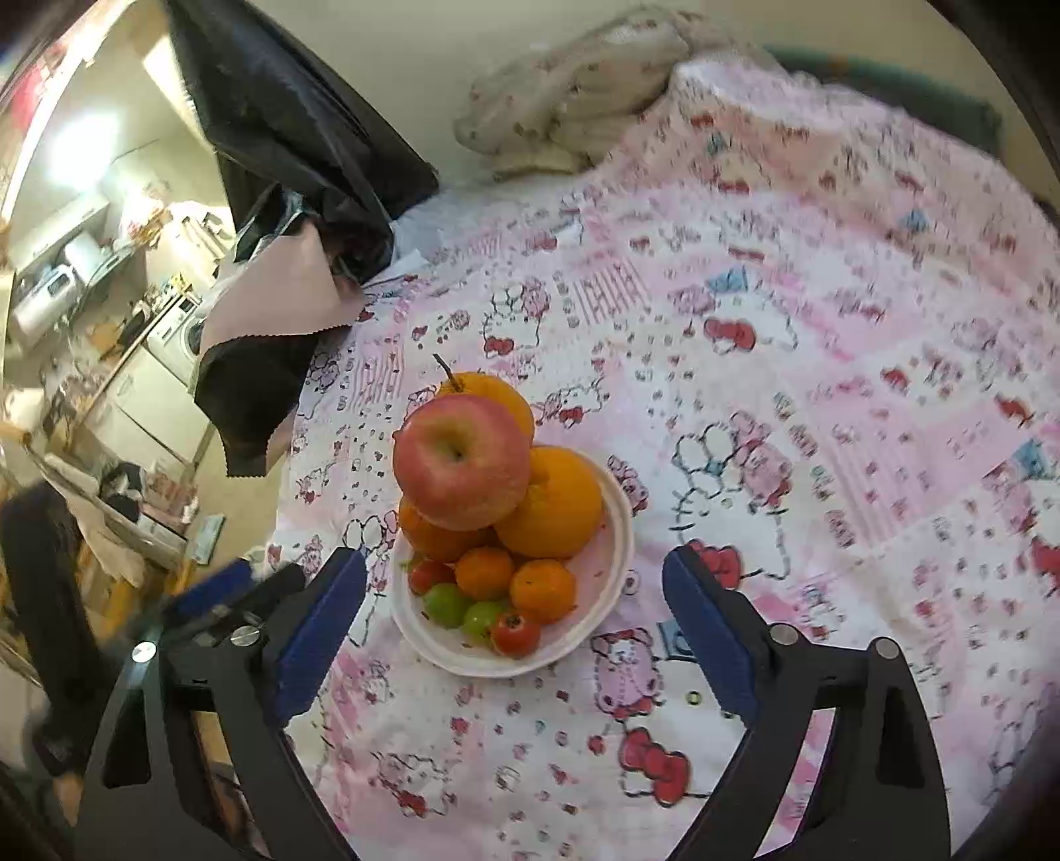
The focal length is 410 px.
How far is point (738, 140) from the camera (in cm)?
44.2
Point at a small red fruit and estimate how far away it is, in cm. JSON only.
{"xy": [513, 635], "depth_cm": 23.4}
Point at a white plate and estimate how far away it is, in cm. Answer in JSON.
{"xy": [601, 566], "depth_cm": 27.5}
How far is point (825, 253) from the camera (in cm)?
34.0
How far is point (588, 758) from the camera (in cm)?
19.8
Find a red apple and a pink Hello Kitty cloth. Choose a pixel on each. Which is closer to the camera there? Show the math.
Red apple: at (462, 452), depth ≈ 22.7 cm
Pink Hello Kitty cloth: at (789, 312), depth ≈ 31.8 cm
Compare the depths: 22.7 < 31.8
Closer: red apple
